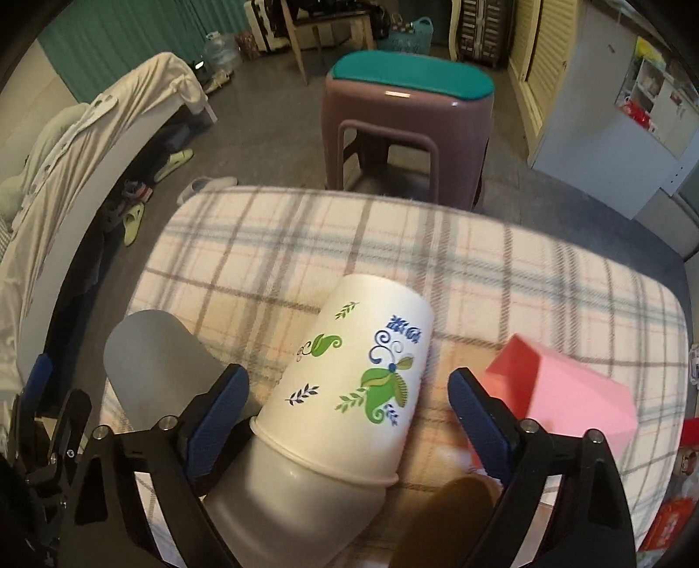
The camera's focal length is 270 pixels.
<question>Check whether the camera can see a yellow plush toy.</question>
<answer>no</answer>
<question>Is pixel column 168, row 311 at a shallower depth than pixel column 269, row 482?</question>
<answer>no</answer>
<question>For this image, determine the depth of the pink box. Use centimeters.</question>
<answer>about 7.9 cm</answer>
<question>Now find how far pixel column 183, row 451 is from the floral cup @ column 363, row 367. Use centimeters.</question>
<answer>about 6.9 cm</answer>
